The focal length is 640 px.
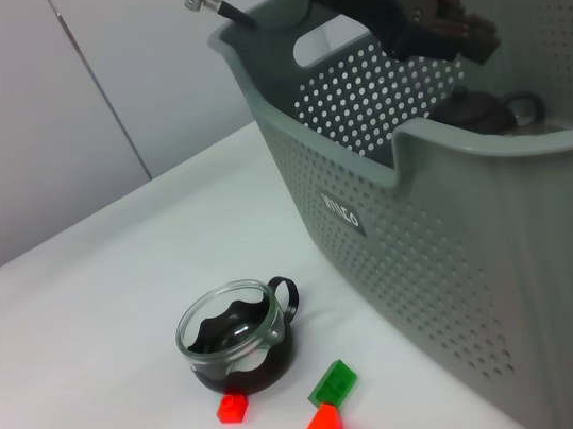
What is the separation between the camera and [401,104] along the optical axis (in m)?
0.577

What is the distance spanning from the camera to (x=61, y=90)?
800mm

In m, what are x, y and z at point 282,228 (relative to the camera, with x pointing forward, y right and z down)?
(0.595, -0.004, 0.013)

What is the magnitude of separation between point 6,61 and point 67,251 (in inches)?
9.50

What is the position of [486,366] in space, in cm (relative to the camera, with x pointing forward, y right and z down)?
(32.7, 10.0, 7.7)

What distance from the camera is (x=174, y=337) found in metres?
0.524

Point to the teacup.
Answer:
(237, 342)

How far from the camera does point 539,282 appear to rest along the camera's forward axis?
0.247m

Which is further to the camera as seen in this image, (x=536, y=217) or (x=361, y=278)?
(x=361, y=278)

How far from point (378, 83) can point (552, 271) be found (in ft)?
1.149

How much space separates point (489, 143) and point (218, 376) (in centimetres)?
27.4

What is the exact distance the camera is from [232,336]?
0.469 m

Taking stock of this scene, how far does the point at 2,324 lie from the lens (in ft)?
2.123

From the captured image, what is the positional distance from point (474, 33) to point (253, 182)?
31.7 cm

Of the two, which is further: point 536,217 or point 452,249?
point 452,249

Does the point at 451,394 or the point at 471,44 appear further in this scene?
the point at 471,44

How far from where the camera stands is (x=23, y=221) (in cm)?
84.9

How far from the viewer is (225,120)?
2.922 feet
